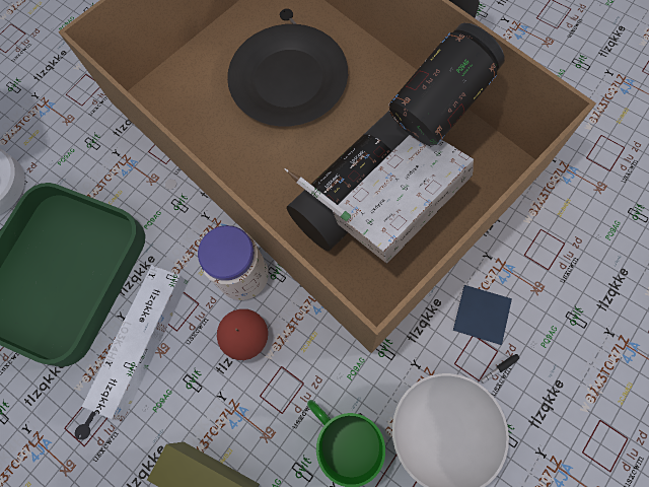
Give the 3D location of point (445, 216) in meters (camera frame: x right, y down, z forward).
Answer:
(0.183, -0.041, 0.792)

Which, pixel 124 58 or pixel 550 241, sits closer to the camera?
pixel 550 241

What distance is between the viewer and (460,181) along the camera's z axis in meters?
0.689

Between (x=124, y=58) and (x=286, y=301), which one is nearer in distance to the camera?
(x=286, y=301)

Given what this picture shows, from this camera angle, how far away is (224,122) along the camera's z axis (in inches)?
33.96

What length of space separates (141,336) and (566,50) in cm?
81.1

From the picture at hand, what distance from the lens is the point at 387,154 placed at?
73.5cm

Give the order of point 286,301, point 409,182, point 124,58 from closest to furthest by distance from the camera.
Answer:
1. point 409,182
2. point 286,301
3. point 124,58

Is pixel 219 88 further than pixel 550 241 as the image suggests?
Yes

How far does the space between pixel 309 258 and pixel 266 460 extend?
11.18 inches

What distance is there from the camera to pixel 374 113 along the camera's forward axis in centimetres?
85.5

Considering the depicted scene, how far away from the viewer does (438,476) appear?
2.185 ft

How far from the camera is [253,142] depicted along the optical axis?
848mm

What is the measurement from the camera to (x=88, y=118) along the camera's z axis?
88.1 cm

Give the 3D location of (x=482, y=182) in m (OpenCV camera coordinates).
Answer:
(0.242, -0.094, 0.807)

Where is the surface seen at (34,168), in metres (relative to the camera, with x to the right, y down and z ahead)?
(-0.471, -0.121, 0.855)

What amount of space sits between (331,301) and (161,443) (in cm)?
30.7

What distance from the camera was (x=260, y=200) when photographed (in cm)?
81.5

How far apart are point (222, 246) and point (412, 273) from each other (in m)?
0.279

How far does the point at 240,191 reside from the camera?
2.696ft

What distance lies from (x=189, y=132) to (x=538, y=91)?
532mm

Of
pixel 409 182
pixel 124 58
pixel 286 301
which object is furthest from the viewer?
pixel 124 58

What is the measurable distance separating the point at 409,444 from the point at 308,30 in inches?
26.46
